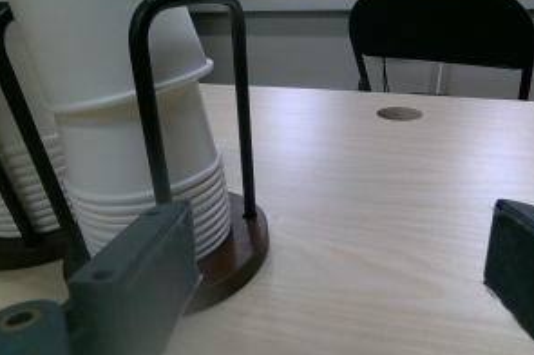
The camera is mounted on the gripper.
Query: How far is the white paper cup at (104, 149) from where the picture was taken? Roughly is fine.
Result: 16 cm
